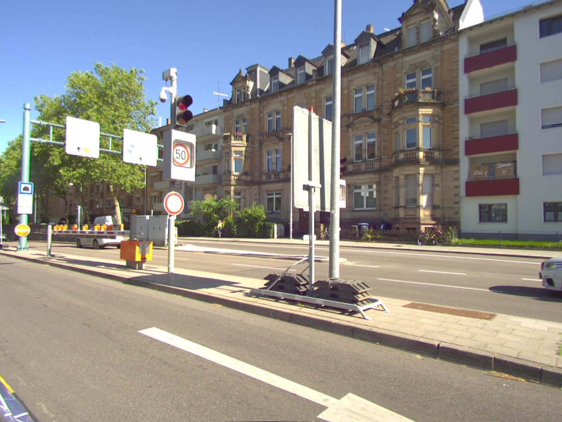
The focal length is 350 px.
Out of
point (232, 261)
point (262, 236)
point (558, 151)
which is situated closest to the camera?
point (232, 261)

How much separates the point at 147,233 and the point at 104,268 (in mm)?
16121

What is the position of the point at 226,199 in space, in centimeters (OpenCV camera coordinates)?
(-584, -114, 3690)

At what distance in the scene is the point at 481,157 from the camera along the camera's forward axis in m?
24.6

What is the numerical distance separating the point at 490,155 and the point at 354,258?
1370 centimetres

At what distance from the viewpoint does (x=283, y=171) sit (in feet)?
113

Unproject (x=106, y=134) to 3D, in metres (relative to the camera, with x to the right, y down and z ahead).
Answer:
(-18.84, -8.00, 37.31)

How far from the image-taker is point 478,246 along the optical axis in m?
20.8

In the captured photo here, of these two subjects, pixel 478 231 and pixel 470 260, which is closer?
pixel 470 260

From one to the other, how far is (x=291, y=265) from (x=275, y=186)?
69.3ft

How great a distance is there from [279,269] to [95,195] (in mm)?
60682

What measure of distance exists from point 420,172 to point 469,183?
325 centimetres

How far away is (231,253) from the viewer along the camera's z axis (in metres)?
19.5

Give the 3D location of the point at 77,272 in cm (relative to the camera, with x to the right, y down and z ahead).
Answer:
(-615, 179, 1040)

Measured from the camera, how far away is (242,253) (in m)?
20.1

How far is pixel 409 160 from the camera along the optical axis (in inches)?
967

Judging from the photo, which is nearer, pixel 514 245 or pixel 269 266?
pixel 269 266

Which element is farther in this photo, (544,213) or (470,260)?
(544,213)

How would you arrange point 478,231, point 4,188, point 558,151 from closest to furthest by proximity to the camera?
point 558,151, point 478,231, point 4,188

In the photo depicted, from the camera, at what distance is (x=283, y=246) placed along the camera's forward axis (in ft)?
83.3

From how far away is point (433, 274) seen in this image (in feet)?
37.5

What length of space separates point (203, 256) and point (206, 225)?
1797cm

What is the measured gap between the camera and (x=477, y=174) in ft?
77.3
